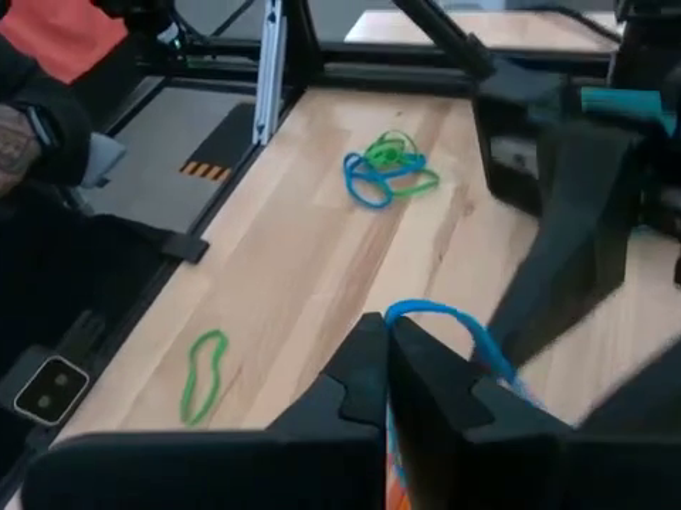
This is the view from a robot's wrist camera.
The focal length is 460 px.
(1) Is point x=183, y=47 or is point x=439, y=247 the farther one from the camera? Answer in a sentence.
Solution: Between point x=183, y=47 and point x=439, y=247, the one lying at greater depth is point x=183, y=47.
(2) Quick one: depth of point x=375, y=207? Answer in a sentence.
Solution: The camera's distance to point x=375, y=207 comes out to 42.3 centimetres.
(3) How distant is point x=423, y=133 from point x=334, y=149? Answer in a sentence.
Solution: The vector from point x=334, y=149 to point x=423, y=133 has a length of 9.4 centimetres.
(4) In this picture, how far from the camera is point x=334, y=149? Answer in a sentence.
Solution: Along the camera's viewing axis, point x=334, y=149 is 48.7 centimetres out.
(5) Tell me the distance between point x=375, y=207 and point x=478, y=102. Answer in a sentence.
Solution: distance from point x=375, y=207 to point x=478, y=102 is roughly 25.8 centimetres
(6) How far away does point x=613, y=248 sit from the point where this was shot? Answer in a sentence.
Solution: From where the picture was taken, point x=613, y=248 is about 13.7 centimetres away.
